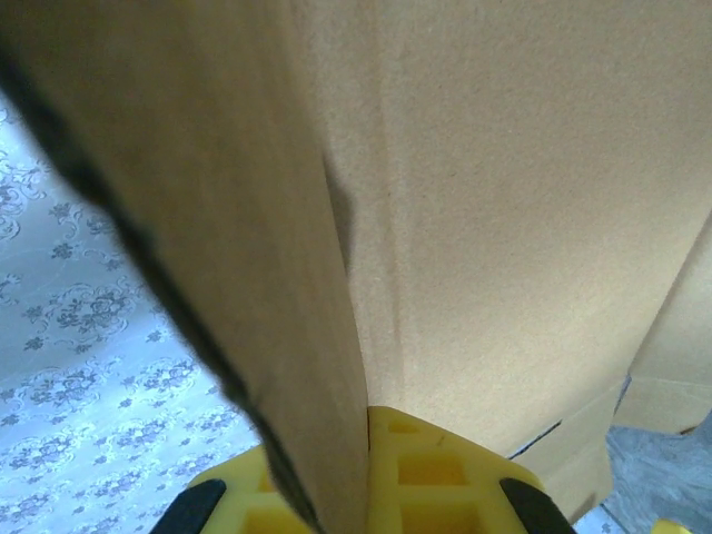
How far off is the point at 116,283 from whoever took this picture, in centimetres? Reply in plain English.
In camera coordinates, the point at 116,283 has a depth of 33 cm.
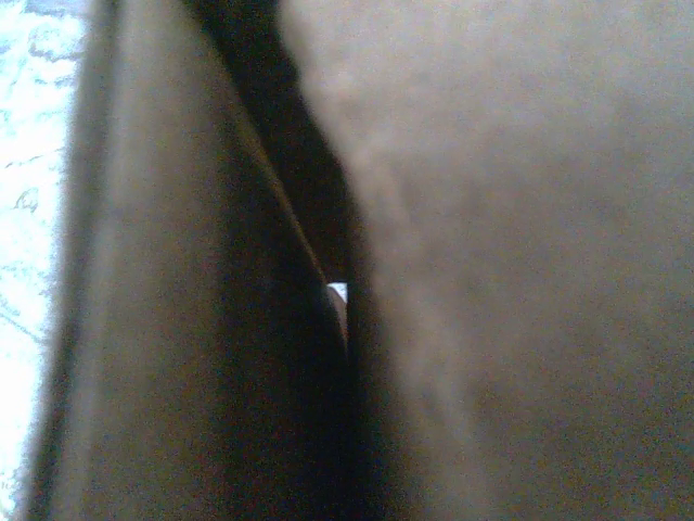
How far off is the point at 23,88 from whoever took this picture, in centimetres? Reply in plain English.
In camera coordinates, the point at 23,88 has a depth of 26 cm.
